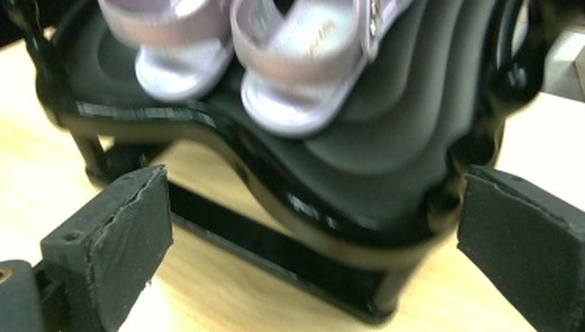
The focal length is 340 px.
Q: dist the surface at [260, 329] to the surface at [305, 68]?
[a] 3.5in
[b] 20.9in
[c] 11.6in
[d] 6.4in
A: d
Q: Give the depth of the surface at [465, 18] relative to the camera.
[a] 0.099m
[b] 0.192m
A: b
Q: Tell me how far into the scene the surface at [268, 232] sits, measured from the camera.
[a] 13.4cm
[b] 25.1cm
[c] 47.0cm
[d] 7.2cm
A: b
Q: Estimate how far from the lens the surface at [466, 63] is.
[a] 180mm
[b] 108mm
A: a
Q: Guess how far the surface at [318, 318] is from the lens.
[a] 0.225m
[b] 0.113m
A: a
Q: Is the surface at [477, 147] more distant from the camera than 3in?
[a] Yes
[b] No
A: a
